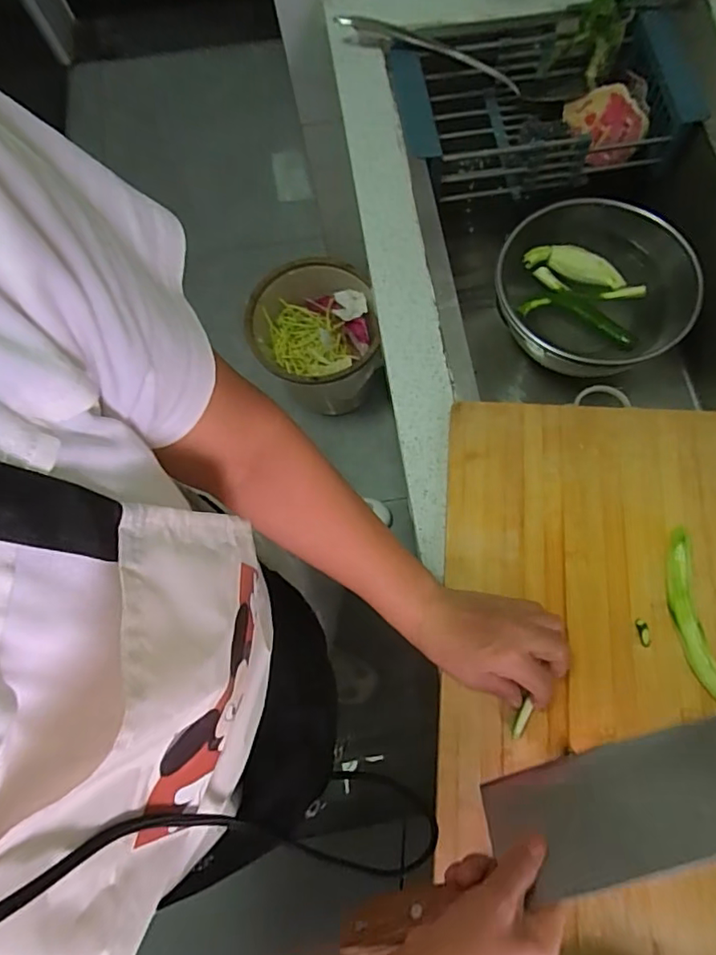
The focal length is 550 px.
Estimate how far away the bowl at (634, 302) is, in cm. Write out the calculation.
Edges: (494, 285), (704, 285)
Actual size ~ 28.3 cm
Size in the image = 704 - 494 = 210 px
Distance from the camera = focal length * actual size / size in the image = 550 * 28.3 / 210 = 74.1 cm
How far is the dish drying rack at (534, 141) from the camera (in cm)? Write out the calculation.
Edges: (399, 125), (701, 85)
Actual size ~ 42.2 cm
Size in the image = sqrt((701 - 399)**2 + (125 - 85)**2) = 305 px
Distance from the camera = focal length * actual size / size in the image = 550 * 42.2 / 305 = 76.1 cm
